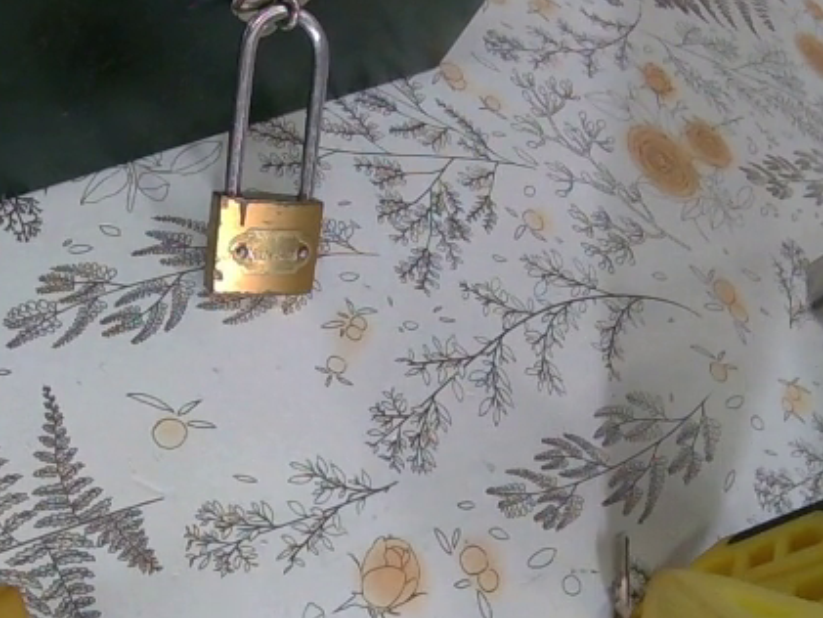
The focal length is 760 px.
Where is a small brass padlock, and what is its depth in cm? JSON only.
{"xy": [264, 233], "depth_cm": 19.7}
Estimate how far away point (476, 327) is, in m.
0.242
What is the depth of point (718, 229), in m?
0.326
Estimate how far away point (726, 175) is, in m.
0.349
